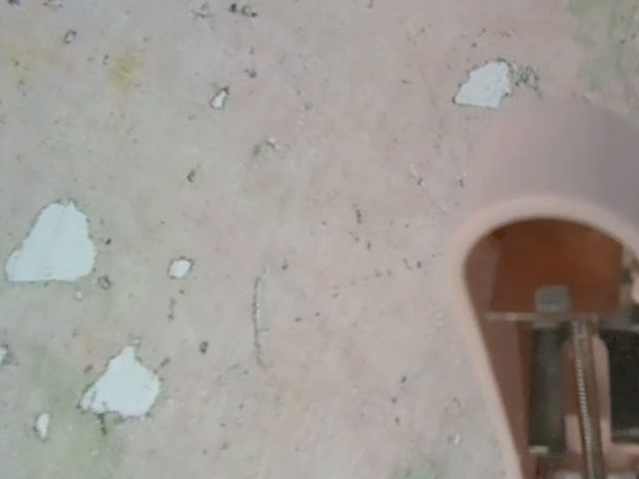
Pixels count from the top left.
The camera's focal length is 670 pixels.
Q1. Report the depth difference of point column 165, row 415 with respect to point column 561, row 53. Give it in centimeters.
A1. Around 2cm.

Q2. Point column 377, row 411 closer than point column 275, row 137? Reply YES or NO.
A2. YES.

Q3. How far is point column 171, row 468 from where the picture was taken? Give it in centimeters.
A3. Around 15cm.

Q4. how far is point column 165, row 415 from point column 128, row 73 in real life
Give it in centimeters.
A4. Around 7cm.

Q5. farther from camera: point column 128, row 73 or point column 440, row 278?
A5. Point column 128, row 73.

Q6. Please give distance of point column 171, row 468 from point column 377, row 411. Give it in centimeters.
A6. Around 4cm.

